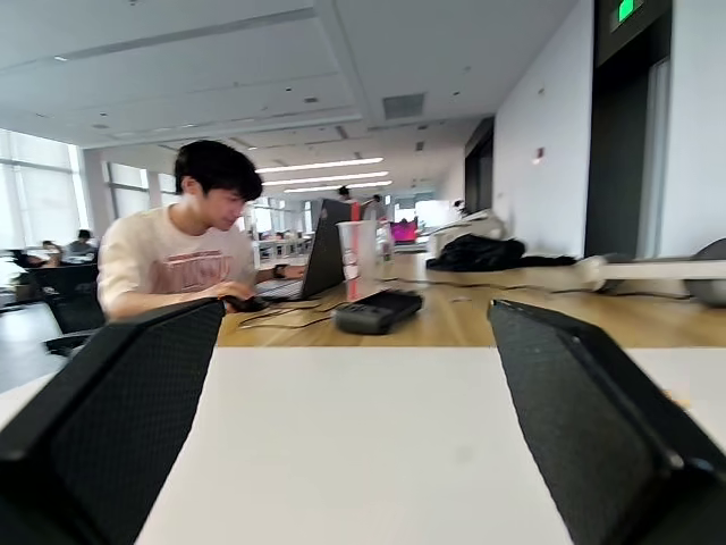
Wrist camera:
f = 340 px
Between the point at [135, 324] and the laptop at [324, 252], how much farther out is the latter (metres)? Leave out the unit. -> 0.719
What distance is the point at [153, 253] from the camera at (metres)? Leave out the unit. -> 0.826
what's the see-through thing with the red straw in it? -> a plastic cup
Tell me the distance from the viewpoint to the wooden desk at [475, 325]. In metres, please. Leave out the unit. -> 0.538
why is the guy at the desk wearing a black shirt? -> his shirt isn't black, it's a pale cream colour with reddish lettering.
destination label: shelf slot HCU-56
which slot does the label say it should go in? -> slot HCU-56
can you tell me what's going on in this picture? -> a young man is working at a laptop in a big open office, with a gripper's two dark fingers over a white surface up front.
